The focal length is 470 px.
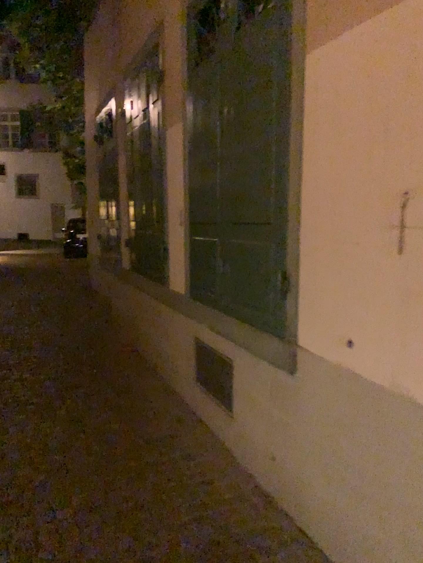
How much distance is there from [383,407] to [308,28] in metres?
1.63

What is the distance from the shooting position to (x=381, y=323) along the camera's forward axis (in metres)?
1.70

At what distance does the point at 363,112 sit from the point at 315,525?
5.95 ft

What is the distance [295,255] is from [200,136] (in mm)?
1410

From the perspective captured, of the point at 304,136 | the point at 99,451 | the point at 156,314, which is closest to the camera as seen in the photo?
the point at 304,136

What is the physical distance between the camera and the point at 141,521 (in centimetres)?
232

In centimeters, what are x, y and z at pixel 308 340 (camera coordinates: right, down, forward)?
(46, 31, 219)

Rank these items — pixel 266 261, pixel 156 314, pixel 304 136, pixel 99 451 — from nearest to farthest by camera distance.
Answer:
pixel 304 136
pixel 266 261
pixel 99 451
pixel 156 314

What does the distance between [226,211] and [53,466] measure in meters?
1.88

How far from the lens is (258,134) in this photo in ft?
8.27

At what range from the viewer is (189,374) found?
12.2 ft

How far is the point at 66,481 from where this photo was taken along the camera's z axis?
2.68 m

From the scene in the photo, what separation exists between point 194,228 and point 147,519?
6.42ft

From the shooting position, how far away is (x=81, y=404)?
3727 millimetres

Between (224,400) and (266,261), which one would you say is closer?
(266,261)

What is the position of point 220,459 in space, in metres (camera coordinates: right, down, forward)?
(0.06, 1.12, 2.87)

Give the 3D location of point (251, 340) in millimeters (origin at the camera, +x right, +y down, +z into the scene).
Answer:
(224, 364, 2611)

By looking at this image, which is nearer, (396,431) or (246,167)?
(396,431)

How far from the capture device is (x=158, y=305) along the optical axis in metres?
4.50

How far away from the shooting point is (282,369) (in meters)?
2.36

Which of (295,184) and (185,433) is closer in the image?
(295,184)

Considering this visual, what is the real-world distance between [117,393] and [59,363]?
3.47ft

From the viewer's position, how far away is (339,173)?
74.1 inches
